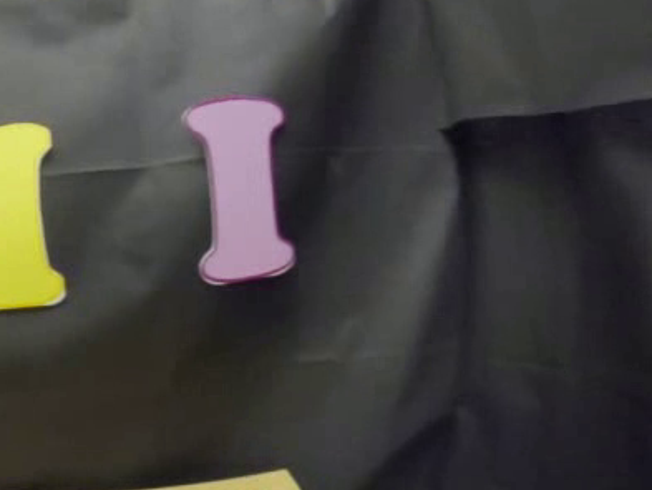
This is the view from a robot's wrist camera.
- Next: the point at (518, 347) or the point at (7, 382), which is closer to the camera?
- I'd say the point at (7, 382).
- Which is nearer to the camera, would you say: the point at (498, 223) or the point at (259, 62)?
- The closer one is the point at (259, 62).
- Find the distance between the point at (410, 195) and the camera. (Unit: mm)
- Close to 982 mm.
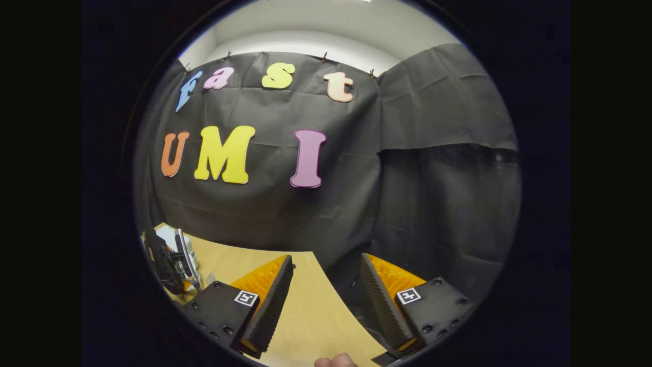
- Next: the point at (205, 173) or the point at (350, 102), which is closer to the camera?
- I'd say the point at (205, 173).
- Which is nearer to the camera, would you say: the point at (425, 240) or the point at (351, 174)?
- The closer one is the point at (425, 240).
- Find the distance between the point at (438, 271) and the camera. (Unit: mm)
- Close to 574 mm.
